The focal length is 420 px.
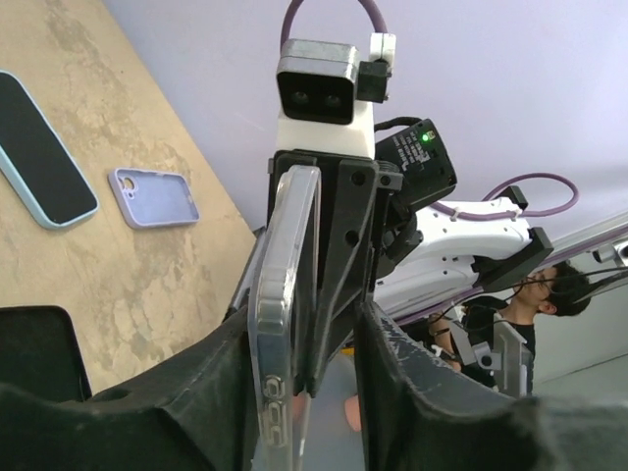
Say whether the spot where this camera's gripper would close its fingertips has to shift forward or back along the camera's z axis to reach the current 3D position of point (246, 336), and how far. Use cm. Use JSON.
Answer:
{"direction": "back", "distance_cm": 3.3}

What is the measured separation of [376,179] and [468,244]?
0.264 metres

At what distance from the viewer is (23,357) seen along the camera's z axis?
31.8 centimetres

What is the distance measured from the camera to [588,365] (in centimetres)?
309.5

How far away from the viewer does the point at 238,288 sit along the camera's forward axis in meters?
0.672

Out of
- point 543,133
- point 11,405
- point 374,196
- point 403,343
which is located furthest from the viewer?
point 543,133

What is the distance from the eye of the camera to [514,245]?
18.89 inches

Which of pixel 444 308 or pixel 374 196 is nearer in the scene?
pixel 374 196

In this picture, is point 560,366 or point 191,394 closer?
point 191,394

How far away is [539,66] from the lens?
69.0 cm

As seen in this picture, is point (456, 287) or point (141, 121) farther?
point (141, 121)

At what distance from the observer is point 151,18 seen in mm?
706

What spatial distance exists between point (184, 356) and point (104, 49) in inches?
25.61

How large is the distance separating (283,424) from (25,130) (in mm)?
407

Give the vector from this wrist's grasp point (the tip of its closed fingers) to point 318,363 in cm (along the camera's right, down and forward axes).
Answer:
(0.3, 3.3, 4.8)

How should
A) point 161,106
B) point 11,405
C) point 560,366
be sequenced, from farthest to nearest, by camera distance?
point 560,366
point 161,106
point 11,405

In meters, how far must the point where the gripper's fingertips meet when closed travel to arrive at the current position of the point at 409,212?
0.218

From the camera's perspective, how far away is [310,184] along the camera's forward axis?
0.135 m

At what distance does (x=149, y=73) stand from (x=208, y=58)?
9.9 cm

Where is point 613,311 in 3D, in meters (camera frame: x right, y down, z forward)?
(2.155, 0.547, 2.896)

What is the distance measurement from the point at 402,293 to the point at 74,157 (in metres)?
0.414

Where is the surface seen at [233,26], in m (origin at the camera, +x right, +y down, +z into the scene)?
(-0.132, -0.344, 0.700)

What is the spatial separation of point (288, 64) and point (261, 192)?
61.9 cm

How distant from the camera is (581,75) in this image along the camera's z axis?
2.264 ft

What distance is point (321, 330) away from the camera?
20.3cm

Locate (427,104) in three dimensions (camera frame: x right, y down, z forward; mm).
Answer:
(199, -229, 730)

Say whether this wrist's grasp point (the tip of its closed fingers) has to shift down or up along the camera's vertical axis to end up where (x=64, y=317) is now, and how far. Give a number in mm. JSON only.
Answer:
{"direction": "down", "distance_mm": 42}
